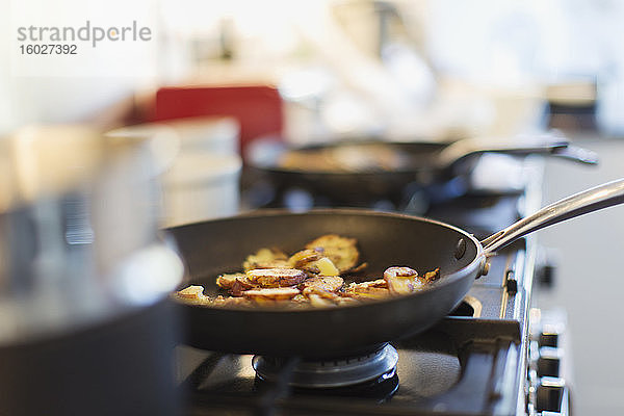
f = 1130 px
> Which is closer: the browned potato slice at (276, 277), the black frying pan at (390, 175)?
That would be the browned potato slice.
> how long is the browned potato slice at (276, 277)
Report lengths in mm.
My estimate is 50 mm.
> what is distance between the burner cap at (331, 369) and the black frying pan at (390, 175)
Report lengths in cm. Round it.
They're about 51 cm apart.
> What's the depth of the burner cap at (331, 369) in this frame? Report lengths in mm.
Around 874 mm.
